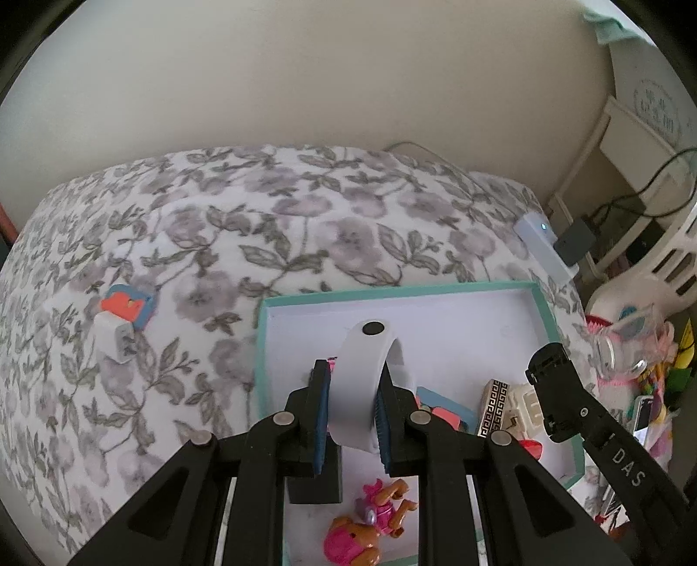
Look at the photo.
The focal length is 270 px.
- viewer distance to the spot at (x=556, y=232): 0.416 m.
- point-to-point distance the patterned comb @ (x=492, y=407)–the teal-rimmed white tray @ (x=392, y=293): 0.135 m.
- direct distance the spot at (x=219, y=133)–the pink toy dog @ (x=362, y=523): 0.580 m.
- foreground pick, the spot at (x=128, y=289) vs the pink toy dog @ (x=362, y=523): The pink toy dog @ (x=362, y=523).
